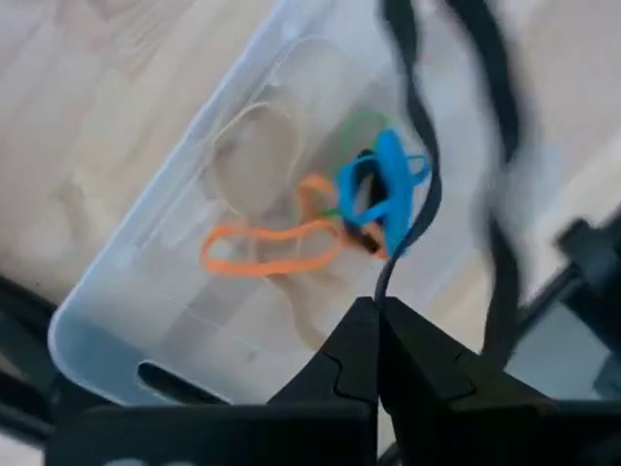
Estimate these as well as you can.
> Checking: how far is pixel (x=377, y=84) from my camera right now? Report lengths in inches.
9.1 inches
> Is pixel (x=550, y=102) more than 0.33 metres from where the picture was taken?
nope
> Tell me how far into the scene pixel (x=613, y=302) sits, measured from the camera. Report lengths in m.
0.296 metres
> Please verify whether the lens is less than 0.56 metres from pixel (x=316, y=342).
yep
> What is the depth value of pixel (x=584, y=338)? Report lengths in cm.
30.5 centimetres
